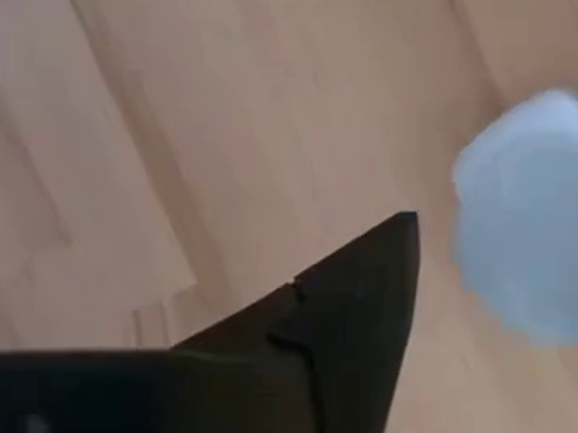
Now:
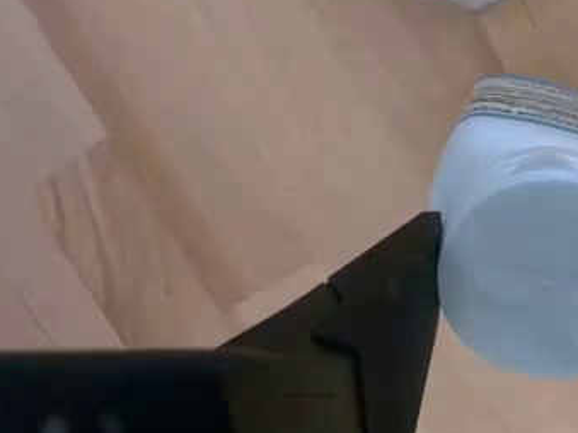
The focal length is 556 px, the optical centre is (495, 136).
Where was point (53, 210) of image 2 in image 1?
[135, 341]
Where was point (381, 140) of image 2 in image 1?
[459, 341]
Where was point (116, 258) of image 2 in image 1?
hidden
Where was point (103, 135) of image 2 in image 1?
[193, 284]
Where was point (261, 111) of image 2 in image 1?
hidden
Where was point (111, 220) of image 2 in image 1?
hidden
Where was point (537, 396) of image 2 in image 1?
out of view
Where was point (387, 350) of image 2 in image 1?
on the gripper
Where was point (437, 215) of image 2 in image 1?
on the gripper
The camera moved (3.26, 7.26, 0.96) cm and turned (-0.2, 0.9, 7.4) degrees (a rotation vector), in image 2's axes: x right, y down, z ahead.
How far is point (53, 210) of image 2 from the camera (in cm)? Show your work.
Match in image 1: (135, 341)
Lens distortion: too large to triangulate
Estimated depth ≈ 21.2 cm
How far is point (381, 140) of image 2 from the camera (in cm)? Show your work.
Match in image 1: (459, 341)
Lens distortion: small
Corrected for the turn = (459, 341) rotated by (0.2, -0.9, -7.4) degrees = (477, 342)
Parallax in y = 342 − 140 = 202 px
Pixels from centre = 342 − 136 = 206 px
Depth = (focal length × move down − pixels from centre × move ahead) / parallax = (556 × 7.26 − 206 × 0.96) / 202 = (4036.56 − 197.76) / 202 = 3838.8 / 202 = 19.0 cm
